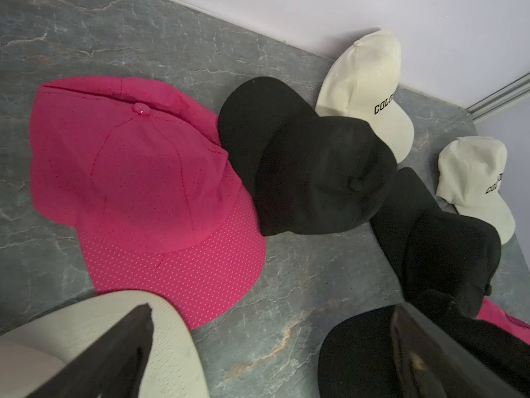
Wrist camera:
Question: Suppose you drive the end effector forward by 6 cm. Would you still come up short of the pink cap @ <135, 177>? (Y/N)
Answer: Y

Question: how much left or right till im lined up with the pink cap @ <135, 177>
Answer: 11.9 cm to the left

